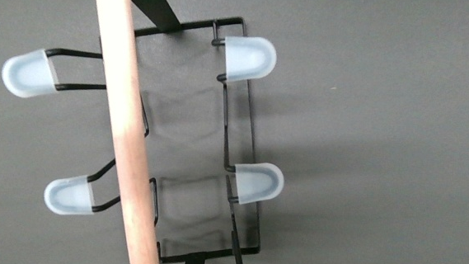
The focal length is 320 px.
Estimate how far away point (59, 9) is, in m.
0.292
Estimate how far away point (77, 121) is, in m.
0.313
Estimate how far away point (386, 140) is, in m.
0.312
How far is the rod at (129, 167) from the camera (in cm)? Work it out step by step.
Real size ~ 1.3 cm
Endpoints: (116, 169), (147, 165)
Size in the image = sqrt((147 - 116)**2 + (169 - 165)**2) = 31 px
Depth = focal length * real size / size in the image = 320 * 1.3 / 31 = 13.4 cm
